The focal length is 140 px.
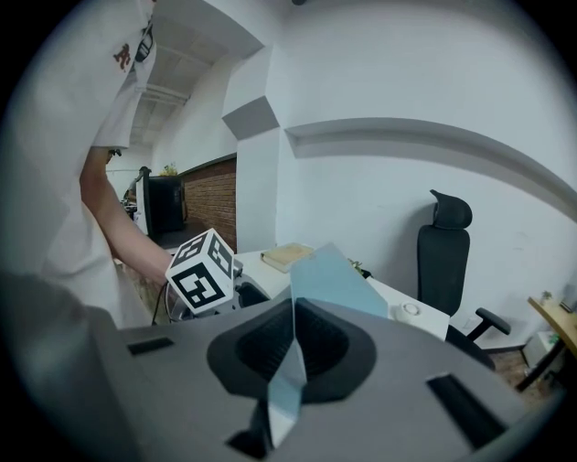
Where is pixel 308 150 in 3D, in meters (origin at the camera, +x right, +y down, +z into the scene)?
(0.132, -0.538, 0.832)

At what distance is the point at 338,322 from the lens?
0.07 metres

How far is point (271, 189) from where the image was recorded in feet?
2.72

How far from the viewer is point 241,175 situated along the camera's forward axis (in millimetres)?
944

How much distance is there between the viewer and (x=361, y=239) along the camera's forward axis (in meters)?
0.79

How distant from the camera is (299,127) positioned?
69.9cm

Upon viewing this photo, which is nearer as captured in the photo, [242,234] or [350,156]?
[350,156]

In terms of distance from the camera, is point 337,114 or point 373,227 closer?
point 337,114

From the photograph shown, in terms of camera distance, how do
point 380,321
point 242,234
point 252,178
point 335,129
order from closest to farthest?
point 380,321
point 335,129
point 252,178
point 242,234

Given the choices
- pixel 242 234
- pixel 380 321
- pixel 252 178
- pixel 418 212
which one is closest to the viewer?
pixel 380 321

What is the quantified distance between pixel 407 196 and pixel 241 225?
1115 millimetres

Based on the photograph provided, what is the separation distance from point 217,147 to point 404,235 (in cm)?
170.3

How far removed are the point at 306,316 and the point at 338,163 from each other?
873 millimetres

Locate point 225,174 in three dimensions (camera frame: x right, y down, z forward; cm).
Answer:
(-66.8, -59.5, 132.0)

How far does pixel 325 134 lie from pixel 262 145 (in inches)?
16.18

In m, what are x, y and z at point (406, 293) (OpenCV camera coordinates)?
(0.757, 0.407, 0.674)

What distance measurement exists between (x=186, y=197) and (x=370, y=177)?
242.3 cm

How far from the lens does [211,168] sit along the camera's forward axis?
142.9cm

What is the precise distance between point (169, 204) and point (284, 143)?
1061 millimetres

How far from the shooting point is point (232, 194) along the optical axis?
1.31 meters

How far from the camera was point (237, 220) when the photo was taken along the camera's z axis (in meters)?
1.06

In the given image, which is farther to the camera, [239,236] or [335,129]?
[239,236]

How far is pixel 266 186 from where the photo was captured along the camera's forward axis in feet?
2.76
